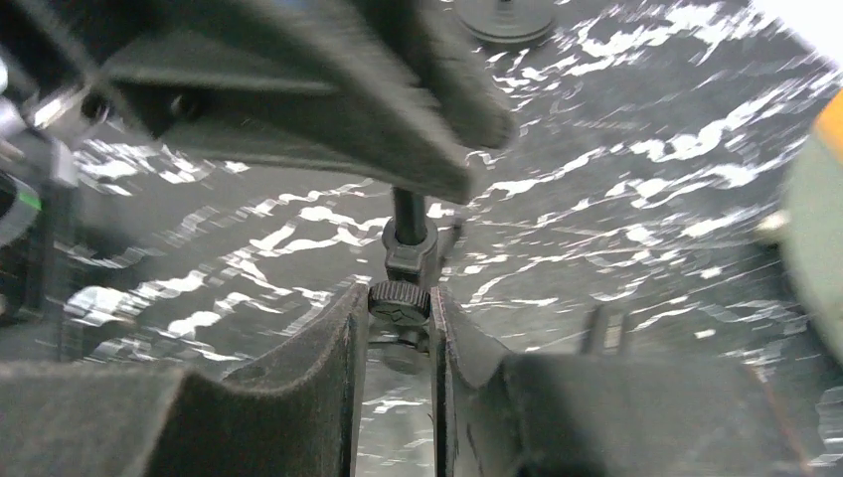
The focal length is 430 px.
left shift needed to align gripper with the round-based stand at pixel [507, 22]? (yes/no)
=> No
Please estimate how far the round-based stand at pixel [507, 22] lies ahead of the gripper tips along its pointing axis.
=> 36.6 cm
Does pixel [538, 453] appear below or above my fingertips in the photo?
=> Below
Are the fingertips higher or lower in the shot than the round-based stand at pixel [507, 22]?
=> Lower
